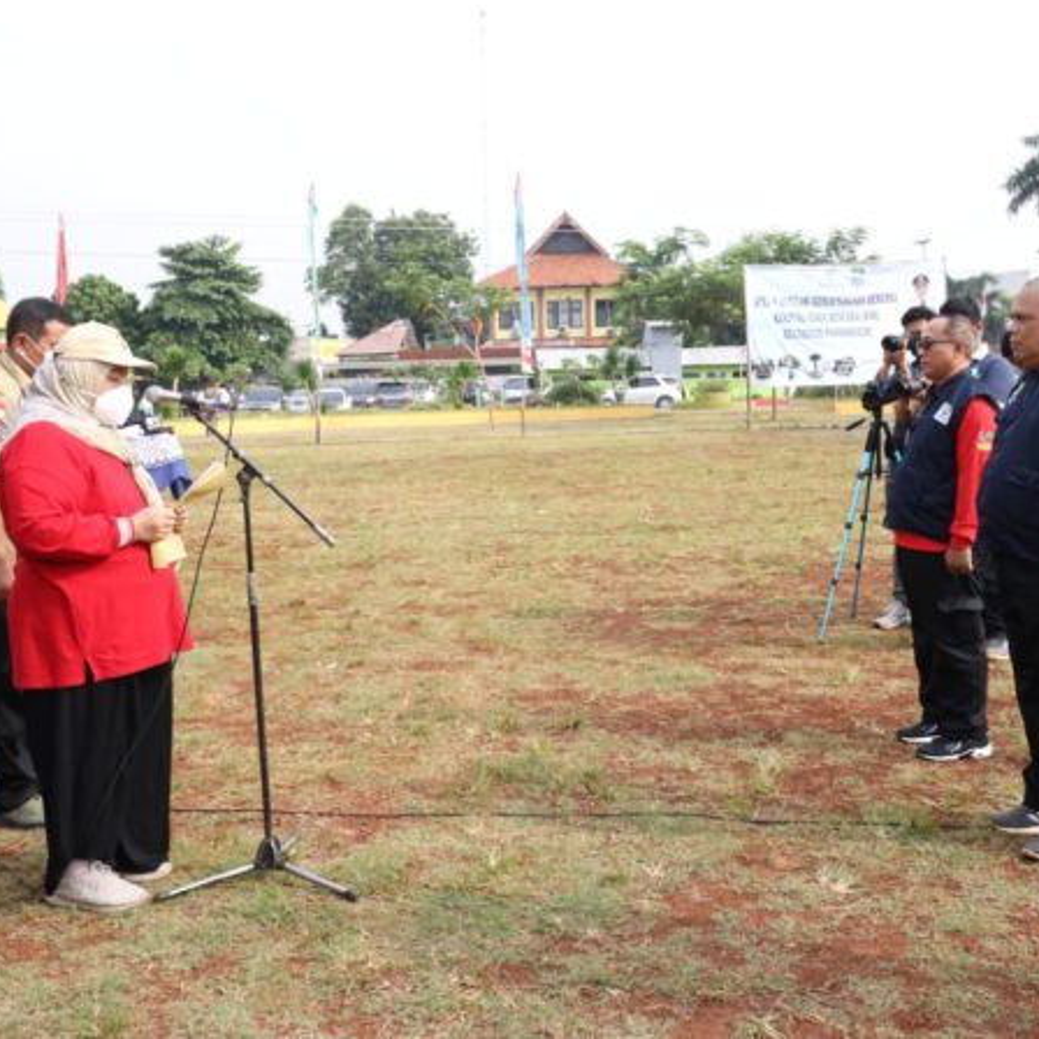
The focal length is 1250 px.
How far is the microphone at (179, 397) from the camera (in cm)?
404.3
